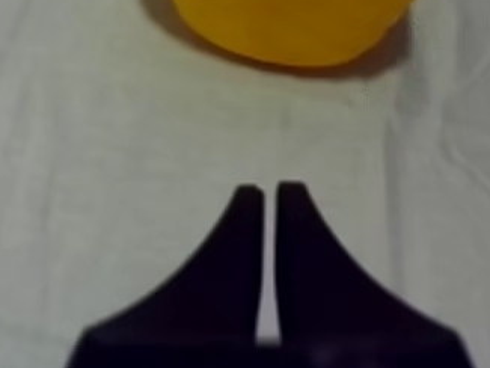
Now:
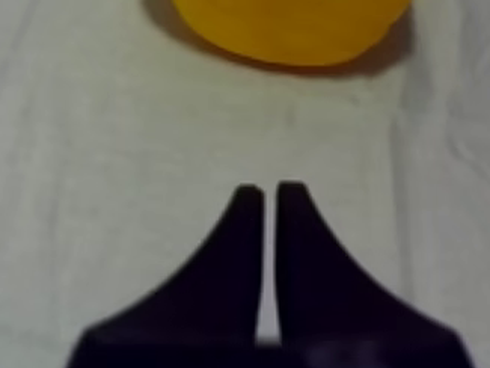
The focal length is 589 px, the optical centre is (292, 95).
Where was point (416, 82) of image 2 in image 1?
[412, 86]
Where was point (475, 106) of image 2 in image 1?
[470, 112]
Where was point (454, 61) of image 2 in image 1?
[450, 66]
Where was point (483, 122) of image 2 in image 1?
[477, 129]
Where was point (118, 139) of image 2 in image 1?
[113, 135]
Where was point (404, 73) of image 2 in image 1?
[400, 76]
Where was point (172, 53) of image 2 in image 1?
[169, 50]
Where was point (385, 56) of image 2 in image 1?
[381, 59]
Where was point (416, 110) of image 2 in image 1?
[412, 115]
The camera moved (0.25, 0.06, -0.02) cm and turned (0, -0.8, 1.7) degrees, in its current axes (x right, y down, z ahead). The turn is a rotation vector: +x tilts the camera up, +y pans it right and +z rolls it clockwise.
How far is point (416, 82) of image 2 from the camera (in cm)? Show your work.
In image 1: (412, 86)
Lens distortion: small
Corrected for the turn = (412, 86) rotated by (0, 0.8, -1.7) degrees = (420, 82)
Shift in x = 420 - 416 = 4 px, too small to triangulate
Depth ~ 37.6 cm
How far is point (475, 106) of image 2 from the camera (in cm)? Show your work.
In image 1: (470, 112)
Lens distortion: too large to triangulate
Depth ~ 37.3 cm
